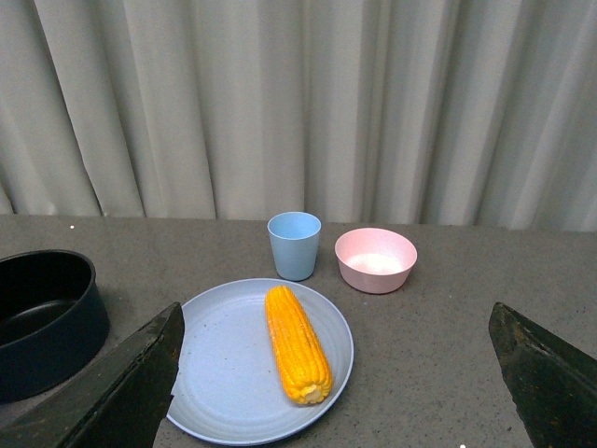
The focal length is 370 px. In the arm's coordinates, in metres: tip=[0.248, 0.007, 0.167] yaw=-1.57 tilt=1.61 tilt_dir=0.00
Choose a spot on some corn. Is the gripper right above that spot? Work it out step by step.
Corn: pixel (303, 366)
Where the gripper would land: below the picture
Offset right in the picture ≈ -0.010 m
Offset up in the picture ≈ 0.182 m
Picture right, in the arm's axes = (cos(yaw), sin(yaw)) = (cos(-1.57), sin(-1.57)) = (0.001, -1.000)
Picture up, in the arm's axes = (-sin(yaw), cos(yaw)) = (1.000, 0.001)
Move = offset right × picture right + offset up × picture up = -0.010 × (0.001, -1.000) + 0.182 × (1.000, 0.001) = (0.182, 0.010) m
Goal = tip + move = (0.248, 0.007) + (0.182, 0.010) = (0.430, 0.017) m
Distance to move = √(0.182² + 0.010²) = 0.182 m
Lined up (within 0.02 m)? 0.182 ≥ 0.02, so no
